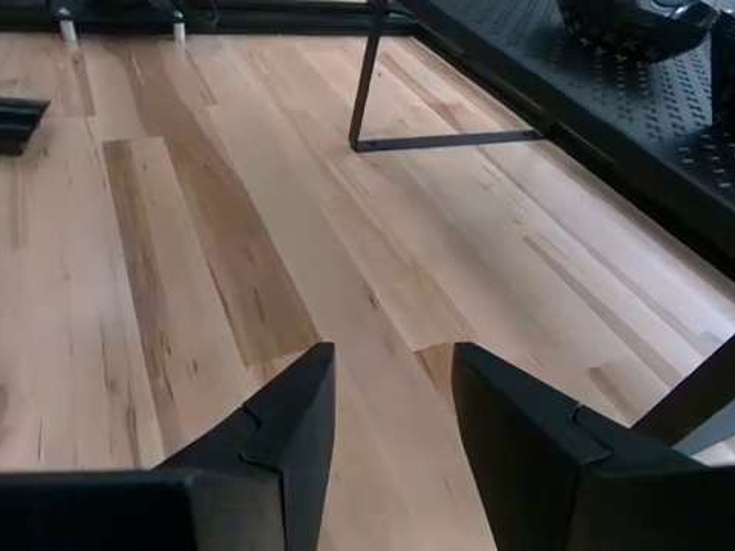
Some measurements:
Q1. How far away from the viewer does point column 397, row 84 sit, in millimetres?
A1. 547 millimetres

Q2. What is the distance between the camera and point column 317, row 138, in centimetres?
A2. 42.7 centimetres

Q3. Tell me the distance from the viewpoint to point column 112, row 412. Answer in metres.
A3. 0.215 metres

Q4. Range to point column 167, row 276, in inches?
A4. 11.0 inches

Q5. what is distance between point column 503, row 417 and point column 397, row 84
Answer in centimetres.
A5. 52.3 centimetres

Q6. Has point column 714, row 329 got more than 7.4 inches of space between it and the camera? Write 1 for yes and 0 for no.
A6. 1

